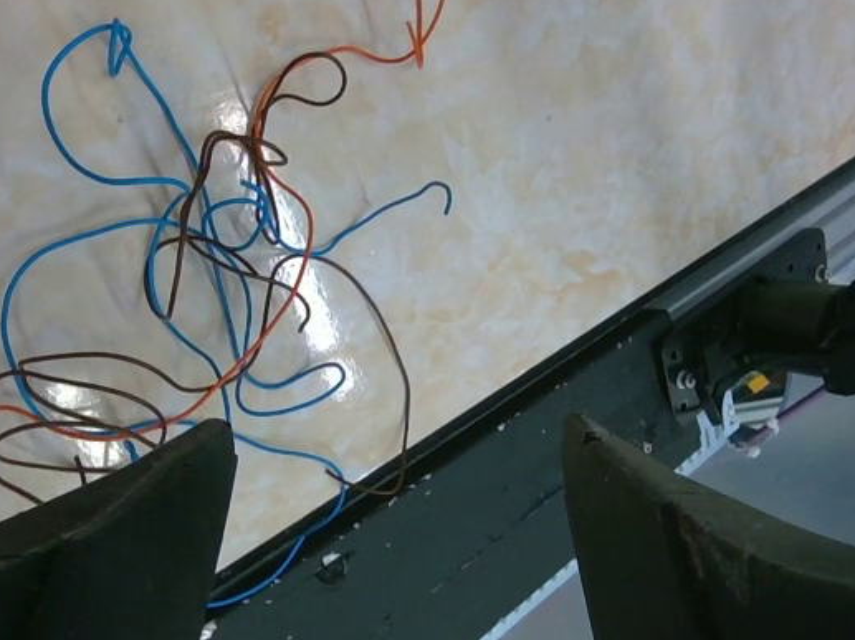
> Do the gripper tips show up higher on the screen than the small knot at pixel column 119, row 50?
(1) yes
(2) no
(2)
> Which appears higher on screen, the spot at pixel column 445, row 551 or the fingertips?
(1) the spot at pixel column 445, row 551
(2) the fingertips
(2)
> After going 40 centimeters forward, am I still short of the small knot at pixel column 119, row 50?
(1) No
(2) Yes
(1)
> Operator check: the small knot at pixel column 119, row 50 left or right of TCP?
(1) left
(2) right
(1)
